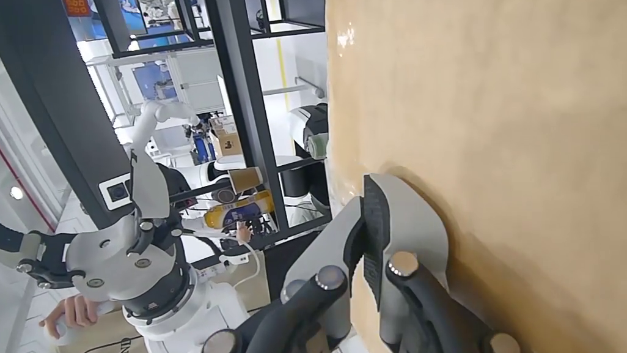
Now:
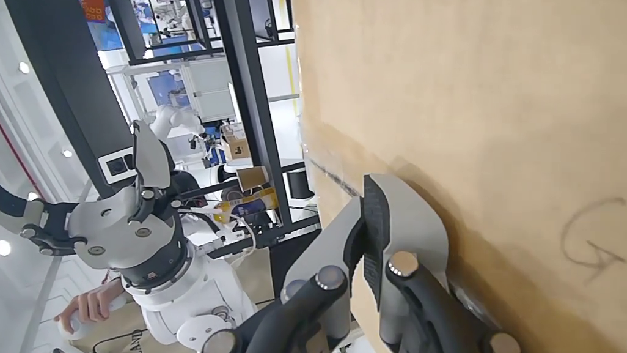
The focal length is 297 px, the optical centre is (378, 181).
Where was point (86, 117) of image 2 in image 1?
[66, 119]
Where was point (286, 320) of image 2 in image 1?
on the gripper
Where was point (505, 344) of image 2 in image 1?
on the gripper
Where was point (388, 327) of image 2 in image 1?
on the gripper
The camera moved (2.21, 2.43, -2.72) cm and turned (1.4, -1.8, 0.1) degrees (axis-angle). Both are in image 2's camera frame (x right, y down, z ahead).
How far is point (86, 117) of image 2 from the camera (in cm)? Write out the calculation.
In image 1: (66, 119)
Lens distortion: too large to triangulate
Depth by eye ≈ 51.1 cm
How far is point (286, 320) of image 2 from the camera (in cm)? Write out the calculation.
In image 1: it moves with the camera, so can't triangulate
Depth by eye ≈ 7.1 cm
